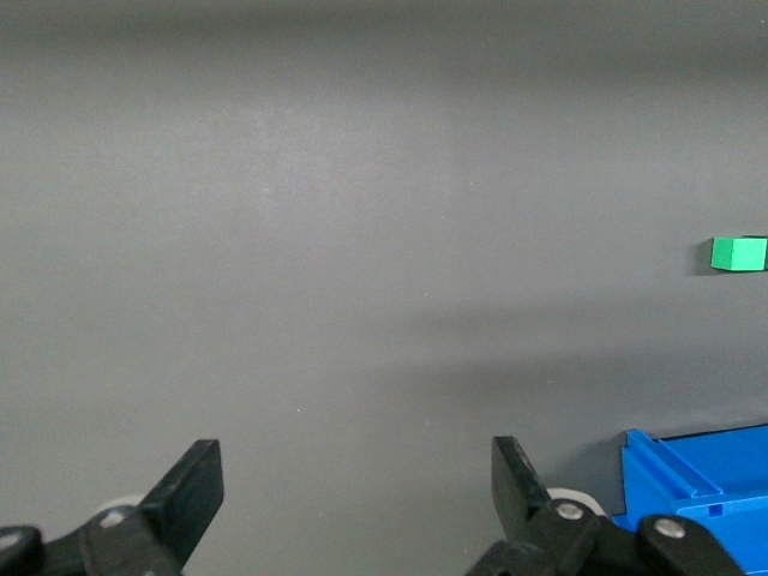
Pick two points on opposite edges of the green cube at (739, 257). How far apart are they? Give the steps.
Real size ≈ 3.6 cm
Edges: (739, 238), (739, 270)
Size in the image = 270 − 238 = 32 px
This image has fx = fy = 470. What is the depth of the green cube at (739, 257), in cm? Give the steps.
Distance from the camera = focal length × real size / size in the image = 470 × 3.6 / 32 = 52.9 cm
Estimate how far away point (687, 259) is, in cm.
54.0
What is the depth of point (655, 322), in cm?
55.1
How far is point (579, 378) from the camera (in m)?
0.562
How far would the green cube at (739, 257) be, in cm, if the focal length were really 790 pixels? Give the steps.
Distance from the camera = focal length × real size / size in the image = 790 × 3.6 / 32 = 88.9 cm
